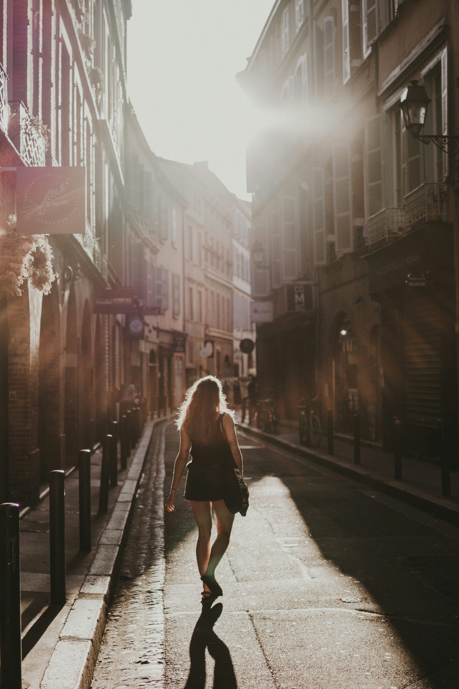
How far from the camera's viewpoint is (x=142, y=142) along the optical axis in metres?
36.0

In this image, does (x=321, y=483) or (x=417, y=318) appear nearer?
(x=321, y=483)

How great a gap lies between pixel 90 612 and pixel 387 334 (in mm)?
11568

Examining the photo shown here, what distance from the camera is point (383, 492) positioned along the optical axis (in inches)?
417

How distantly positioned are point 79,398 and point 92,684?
35.2 feet

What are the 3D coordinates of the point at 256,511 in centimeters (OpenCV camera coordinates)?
(33, 205, 935)

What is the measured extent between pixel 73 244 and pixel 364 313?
7136mm

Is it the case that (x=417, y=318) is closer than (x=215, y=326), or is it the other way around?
(x=417, y=318)

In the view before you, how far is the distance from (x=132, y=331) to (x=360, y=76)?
49.3ft

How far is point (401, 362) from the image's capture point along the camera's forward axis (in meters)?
14.9

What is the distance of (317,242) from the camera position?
66.9 ft

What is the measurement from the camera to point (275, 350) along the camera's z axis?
28766mm

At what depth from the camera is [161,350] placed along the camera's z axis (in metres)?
39.8

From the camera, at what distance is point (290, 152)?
2470 centimetres

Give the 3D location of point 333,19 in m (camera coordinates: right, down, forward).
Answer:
(2.54, -7.96, 18.67)

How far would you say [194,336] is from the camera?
1916 inches

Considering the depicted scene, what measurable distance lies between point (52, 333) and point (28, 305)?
295 centimetres

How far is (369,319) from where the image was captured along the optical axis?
655 inches

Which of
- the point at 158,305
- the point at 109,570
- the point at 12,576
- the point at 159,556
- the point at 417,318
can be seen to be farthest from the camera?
the point at 158,305

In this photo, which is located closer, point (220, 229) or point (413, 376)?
point (413, 376)

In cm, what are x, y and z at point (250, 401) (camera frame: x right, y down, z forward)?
(74, 198, 2658)

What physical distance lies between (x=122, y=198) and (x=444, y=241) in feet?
58.7

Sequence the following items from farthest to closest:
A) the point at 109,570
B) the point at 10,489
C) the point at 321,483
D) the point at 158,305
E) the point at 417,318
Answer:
the point at 158,305, the point at 417,318, the point at 321,483, the point at 10,489, the point at 109,570
